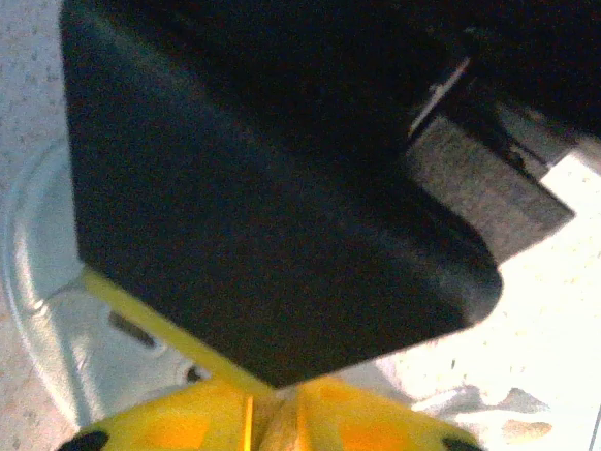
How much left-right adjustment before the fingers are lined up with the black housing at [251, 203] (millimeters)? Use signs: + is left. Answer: 3
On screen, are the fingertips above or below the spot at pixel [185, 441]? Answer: above
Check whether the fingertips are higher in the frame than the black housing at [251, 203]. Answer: no
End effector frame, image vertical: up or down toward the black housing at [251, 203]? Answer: up
